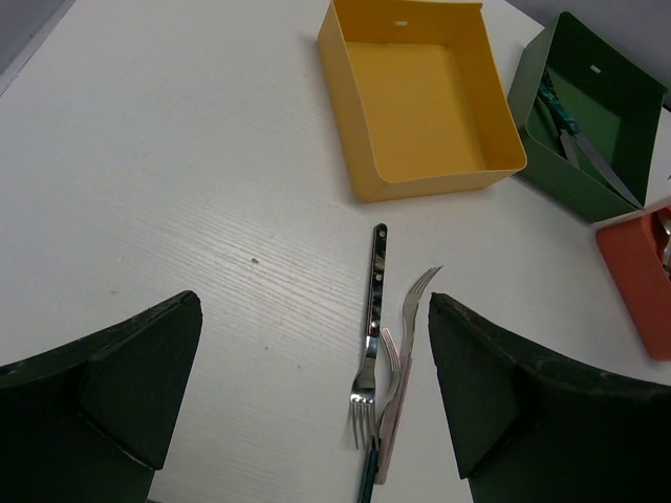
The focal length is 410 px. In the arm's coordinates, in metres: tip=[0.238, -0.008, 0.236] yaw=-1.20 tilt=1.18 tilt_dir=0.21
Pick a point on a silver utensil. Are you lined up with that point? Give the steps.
Silver utensil: at (362, 397)
Spot straight below the gripper: (232, 340)
Gap right in the image: about 0.120 m
Gap up in the image: about -0.050 m
Image right, in the arm's axes = (cos(yaw), sin(yaw)) = (cos(-1.20), sin(-1.20)) = (0.362, -0.932)
Image up, in the arm's axes = (-sin(yaw), cos(yaw)) = (0.932, 0.362)
Move = gap right * image right + gap up * image up = 0.120 * (0.362, -0.932) + (-0.050) * (0.932, 0.362) = (-0.003, -0.130) m
Target = tip + move = (0.238, -0.008) + (-0.003, -0.130) = (0.235, -0.138) m
Length of the move = sqrt((-0.003)^2 + (-0.130)^2) = 0.130 m
Lined up (within 0.02 m)? 0.130 >= 0.02, so no
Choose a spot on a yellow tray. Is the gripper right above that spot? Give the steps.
Yellow tray: at (427, 126)
Spot straight below the gripper: (232, 340)
Gap right in the image: about 0.204 m
Gap up in the image: about 0.245 m
Image right, in the arm's axes = (cos(yaw), sin(yaw)) = (cos(-1.20), sin(-1.20)) = (0.362, -0.932)
Image up, in the arm's axes = (-sin(yaw), cos(yaw)) = (0.932, 0.362)
Move = gap right * image right + gap up * image up = 0.204 * (0.362, -0.932) + 0.245 * (0.932, 0.362) = (0.302, -0.101) m
Target = tip + move = (0.238, -0.008) + (0.302, -0.101) = (0.540, -0.109) m
Length of the move = sqrt(0.302^2 + (-0.101)^2) = 0.318 m
Lined up (within 0.02 m)? 0.318 >= 0.02, so no
